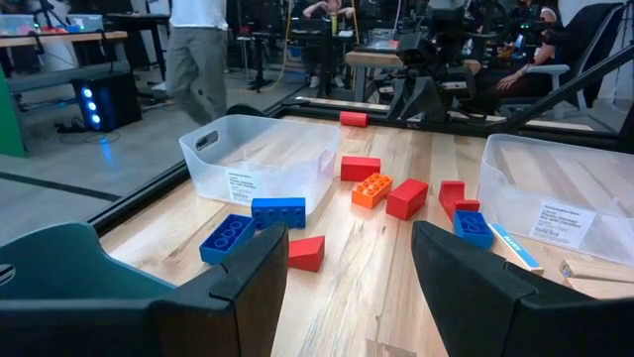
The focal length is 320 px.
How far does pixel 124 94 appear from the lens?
328.1 cm

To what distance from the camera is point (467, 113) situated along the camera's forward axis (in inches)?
29.76

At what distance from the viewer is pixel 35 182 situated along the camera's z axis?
2.227m

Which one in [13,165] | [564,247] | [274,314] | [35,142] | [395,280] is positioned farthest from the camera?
[35,142]

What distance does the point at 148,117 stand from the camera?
355.9 centimetres

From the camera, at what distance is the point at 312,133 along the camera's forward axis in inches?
19.55

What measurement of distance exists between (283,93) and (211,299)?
4465 millimetres

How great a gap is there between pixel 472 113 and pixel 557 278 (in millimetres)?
534

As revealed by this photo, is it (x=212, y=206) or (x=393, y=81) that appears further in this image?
(x=393, y=81)

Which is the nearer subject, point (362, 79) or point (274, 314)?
point (274, 314)

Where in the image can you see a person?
(198, 50)

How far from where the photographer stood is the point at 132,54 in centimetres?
433.3

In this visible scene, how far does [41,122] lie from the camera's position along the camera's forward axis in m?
3.177

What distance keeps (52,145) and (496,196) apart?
358.1 cm

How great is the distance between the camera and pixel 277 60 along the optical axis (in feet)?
16.448

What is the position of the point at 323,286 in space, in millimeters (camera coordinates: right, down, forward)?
(3, 101, 312)

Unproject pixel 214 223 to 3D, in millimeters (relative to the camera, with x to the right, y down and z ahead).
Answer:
(-131, 52, 398)

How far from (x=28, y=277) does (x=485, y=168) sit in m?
0.464
